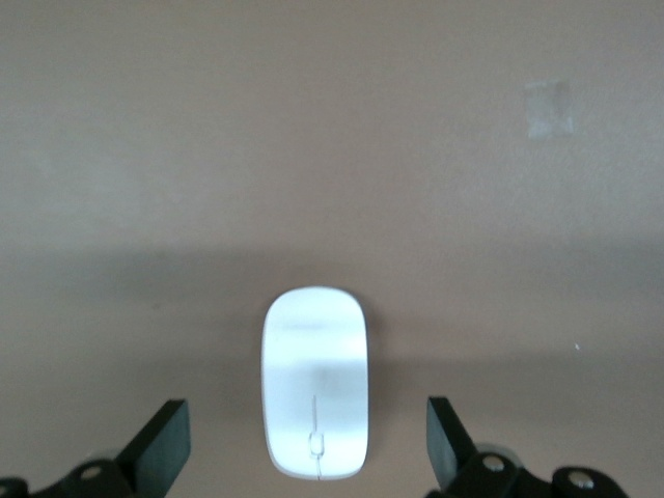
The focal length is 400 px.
> Camera-to-mouse located at (314, 383) range? Answer in centimetres. Round it.
23 centimetres
> the depth at pixel (252, 92)? Answer in centimetres. Round it.
23 centimetres
> Work out whether pixel (113, 482) or pixel (442, 114) is the more distant one.
pixel (442, 114)
> Along the viewing direction, how far away is pixel (160, 319)? Answer in centimetres. Round it.
25 centimetres
> Find the depth of pixel (645, 198). Answer in centimetres. Round it.
22 centimetres
> Find the depth of pixel (60, 191). Answer in centimetres. Round it.
24 centimetres
> Give me the range from the camera to pixel (443, 324). Answer in centimetres. Round it.
23 centimetres
